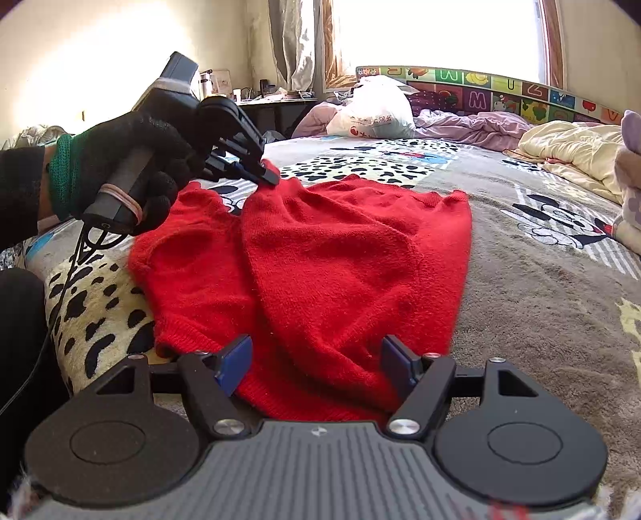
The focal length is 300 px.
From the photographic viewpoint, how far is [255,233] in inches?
9.93

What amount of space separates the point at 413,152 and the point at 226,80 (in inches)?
72.57

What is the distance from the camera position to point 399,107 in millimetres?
1056

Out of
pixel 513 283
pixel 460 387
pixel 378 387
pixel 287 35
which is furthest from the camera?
pixel 287 35

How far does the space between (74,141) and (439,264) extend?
0.30 meters

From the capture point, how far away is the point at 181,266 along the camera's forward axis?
24.4 centimetres

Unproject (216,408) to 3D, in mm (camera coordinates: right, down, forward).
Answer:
(-24, 33, 63)

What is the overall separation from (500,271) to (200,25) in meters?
2.44

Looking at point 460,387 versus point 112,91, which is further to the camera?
point 112,91

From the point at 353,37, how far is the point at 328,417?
220.6 centimetres

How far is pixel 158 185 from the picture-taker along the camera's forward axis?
0.21 metres

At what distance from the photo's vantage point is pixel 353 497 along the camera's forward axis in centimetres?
3.8

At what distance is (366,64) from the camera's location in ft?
5.30

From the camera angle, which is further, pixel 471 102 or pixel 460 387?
pixel 471 102

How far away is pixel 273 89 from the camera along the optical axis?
194.1 cm

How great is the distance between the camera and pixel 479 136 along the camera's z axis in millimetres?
1071

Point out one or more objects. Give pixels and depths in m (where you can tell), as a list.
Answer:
- purple quilt (480,124): 1.066 m
- cream quilt (573,149)
- white plastic bag (377,107): 1.053 m
- red knit sweater (341,255): 0.230 m

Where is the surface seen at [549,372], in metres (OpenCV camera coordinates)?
(0.140, 0.061, 0.131)
